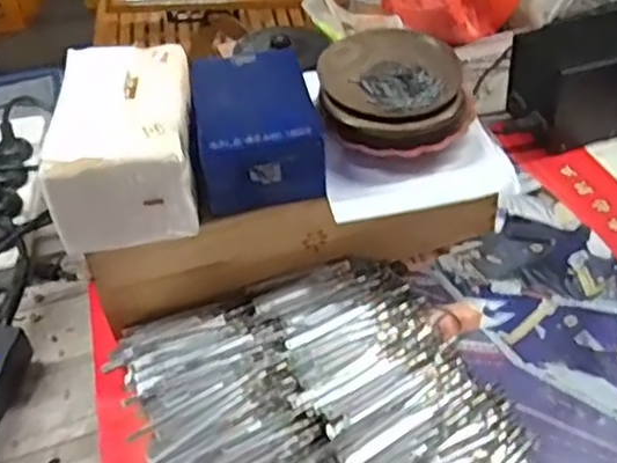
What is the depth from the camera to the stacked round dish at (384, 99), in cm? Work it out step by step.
Edge pixels: (318, 95), (468, 95)
Physical span parallel to the image plane ~ 12.7 cm
Span in the image = 468 - 318 = 150 px
Focal length ~ 730 px
Depth = focal length * physical span / span in the image = 730 * 12.7 / 150 = 61.8 cm
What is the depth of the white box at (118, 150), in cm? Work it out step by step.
Edge pixels: (115, 46), (115, 250)
Physical span parallel to the image plane ~ 15.8 cm
Span in the image = 250 - 46 = 204 px
Depth = focal length * physical span / span in the image = 730 * 15.8 / 204 = 56.5 cm
